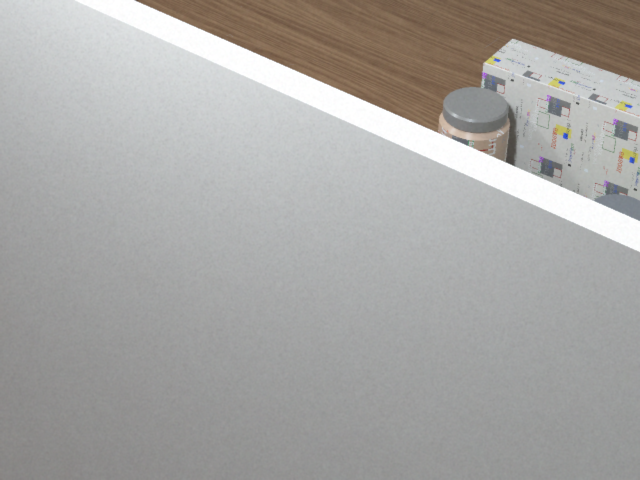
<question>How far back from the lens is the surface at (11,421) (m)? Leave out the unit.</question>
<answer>1.23</answer>
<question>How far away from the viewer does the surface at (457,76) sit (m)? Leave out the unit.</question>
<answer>2.04</answer>
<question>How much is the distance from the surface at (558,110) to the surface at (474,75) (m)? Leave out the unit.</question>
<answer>0.30</answer>
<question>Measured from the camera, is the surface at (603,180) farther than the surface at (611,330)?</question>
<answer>yep</answer>
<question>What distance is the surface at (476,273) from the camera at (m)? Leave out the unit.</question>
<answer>0.89</answer>
